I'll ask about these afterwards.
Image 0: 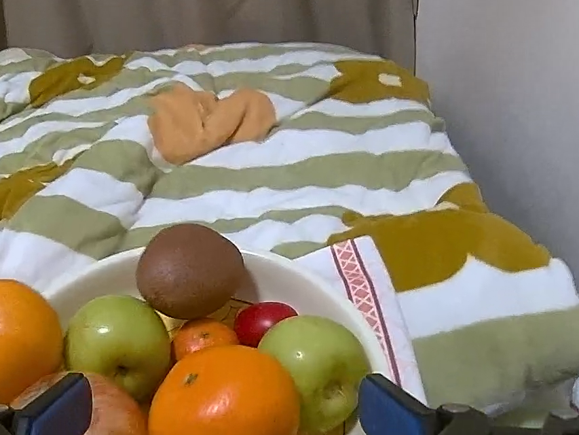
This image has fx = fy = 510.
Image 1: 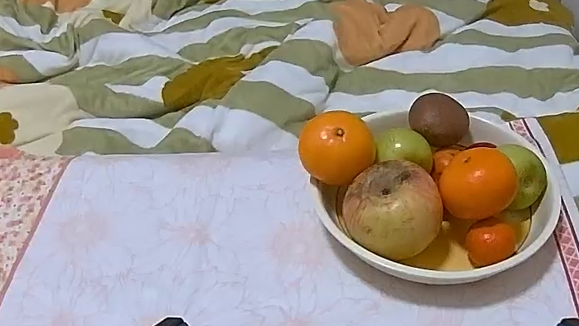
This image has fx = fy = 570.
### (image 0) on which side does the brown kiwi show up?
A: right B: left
B

